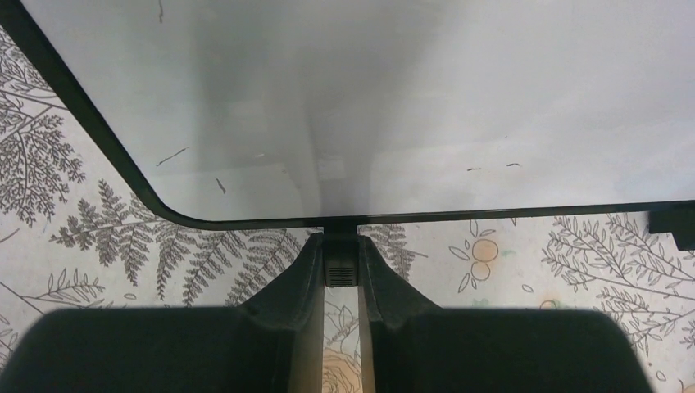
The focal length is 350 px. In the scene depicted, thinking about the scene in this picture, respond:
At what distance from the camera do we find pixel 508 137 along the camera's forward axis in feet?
0.323

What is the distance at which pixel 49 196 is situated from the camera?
0.150m

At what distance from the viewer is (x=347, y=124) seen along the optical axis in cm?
9.0

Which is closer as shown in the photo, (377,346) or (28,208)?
(377,346)

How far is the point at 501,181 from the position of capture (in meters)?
0.117

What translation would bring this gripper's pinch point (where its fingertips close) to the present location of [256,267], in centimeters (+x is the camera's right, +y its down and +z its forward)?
(-4.0, 1.2, 0.9)

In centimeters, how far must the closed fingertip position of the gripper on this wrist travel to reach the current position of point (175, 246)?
7.5

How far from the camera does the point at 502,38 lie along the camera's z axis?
72 millimetres

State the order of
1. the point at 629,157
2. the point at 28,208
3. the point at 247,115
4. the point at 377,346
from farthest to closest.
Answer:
1. the point at 28,208
2. the point at 629,157
3. the point at 247,115
4. the point at 377,346

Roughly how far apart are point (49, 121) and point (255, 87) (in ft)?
0.423

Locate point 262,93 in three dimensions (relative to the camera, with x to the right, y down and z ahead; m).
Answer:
(-0.020, -0.024, 0.080)

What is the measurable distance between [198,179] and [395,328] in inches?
3.33

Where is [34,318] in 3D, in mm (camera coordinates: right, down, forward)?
(-136, 51, 150)

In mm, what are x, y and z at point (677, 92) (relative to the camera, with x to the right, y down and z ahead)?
(83, -27, 88)

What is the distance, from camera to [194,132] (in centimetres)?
8.9

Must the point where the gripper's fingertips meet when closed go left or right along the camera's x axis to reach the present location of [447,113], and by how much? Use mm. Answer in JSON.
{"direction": "right", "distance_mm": 27}

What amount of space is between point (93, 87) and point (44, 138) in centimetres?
10.5

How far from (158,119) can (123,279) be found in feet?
0.335

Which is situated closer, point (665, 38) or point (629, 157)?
point (665, 38)

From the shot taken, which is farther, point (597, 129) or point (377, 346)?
point (597, 129)

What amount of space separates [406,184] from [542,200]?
5.5 cm

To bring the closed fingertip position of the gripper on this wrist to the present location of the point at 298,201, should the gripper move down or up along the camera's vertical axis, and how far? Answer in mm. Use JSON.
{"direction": "up", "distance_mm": 18}

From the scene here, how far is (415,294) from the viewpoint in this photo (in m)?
0.087

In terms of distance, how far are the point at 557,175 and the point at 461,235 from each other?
5.7 centimetres

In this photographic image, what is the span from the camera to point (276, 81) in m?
0.077

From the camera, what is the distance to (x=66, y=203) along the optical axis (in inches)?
5.92

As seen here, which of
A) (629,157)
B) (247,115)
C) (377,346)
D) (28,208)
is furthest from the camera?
(28,208)
